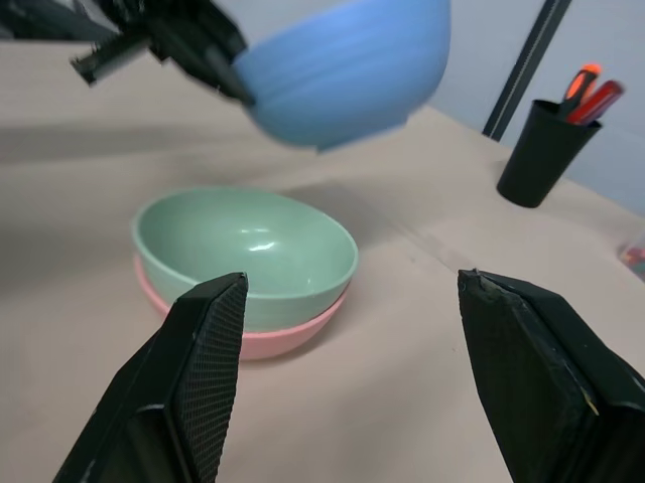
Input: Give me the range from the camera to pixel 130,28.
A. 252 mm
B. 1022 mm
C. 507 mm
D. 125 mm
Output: A
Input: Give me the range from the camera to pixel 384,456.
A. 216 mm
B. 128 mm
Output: A
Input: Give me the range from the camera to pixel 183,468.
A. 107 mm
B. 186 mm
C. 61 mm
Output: C
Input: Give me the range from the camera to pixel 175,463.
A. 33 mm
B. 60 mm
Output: B
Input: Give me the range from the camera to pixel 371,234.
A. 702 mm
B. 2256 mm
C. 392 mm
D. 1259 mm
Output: C
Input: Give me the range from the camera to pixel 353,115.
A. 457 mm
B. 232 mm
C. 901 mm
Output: B
